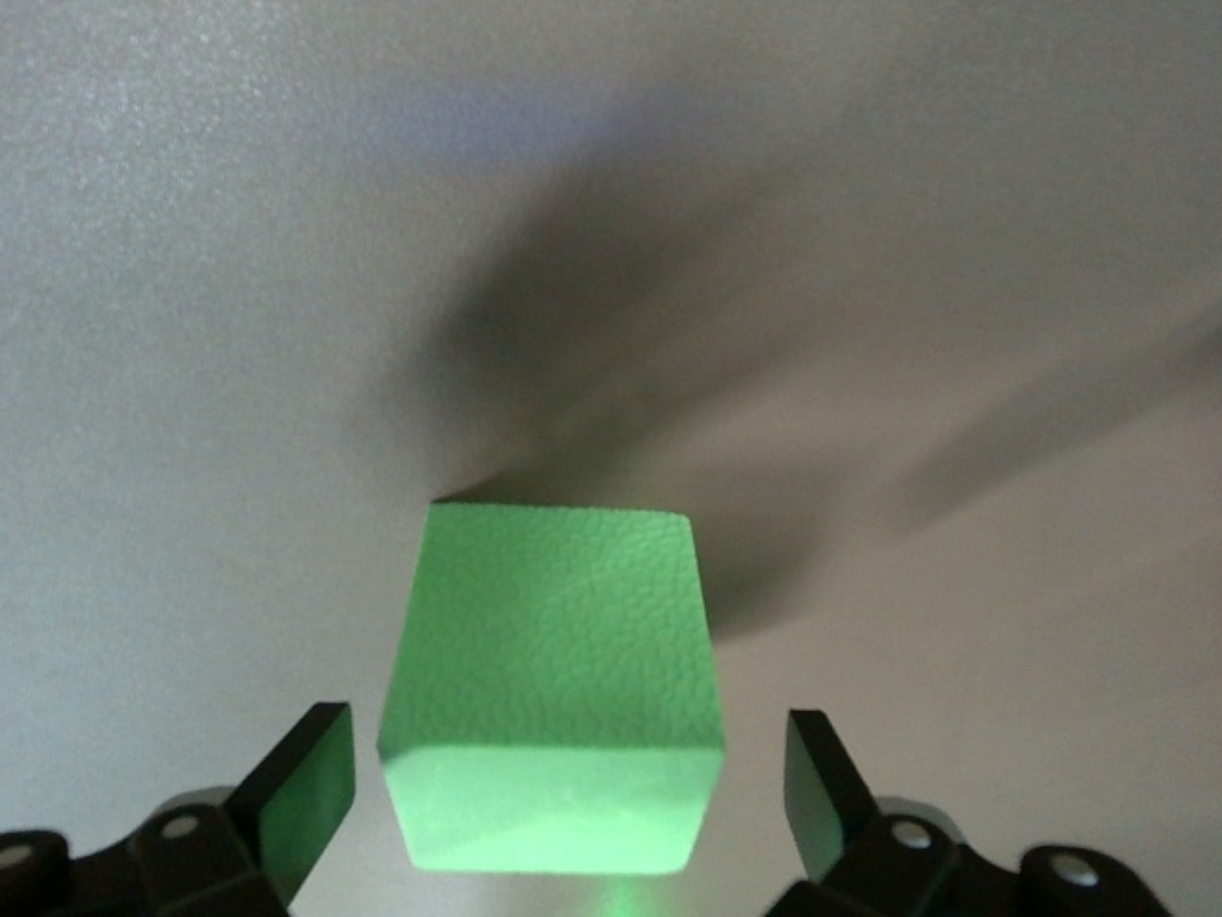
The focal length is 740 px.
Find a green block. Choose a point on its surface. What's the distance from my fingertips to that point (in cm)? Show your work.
Where the fingertips would meet: pixel (570, 746), depth ≈ 16.4 cm
Green block: pixel (554, 744), depth ≈ 12.7 cm
Forward = object depth − fingertip depth = 12.7 − 16.4 = -3.7 cm
Right of the fingertips ≈ 0.0 cm
Down from the fingertips ≈ -1.5 cm
Distance = √(forward² + right² + down²) = √((-3.7)² + 0.0² + (-1.5)²) = 4.0 cm
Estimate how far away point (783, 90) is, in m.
0.113
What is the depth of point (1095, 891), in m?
0.092
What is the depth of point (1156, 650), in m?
0.216
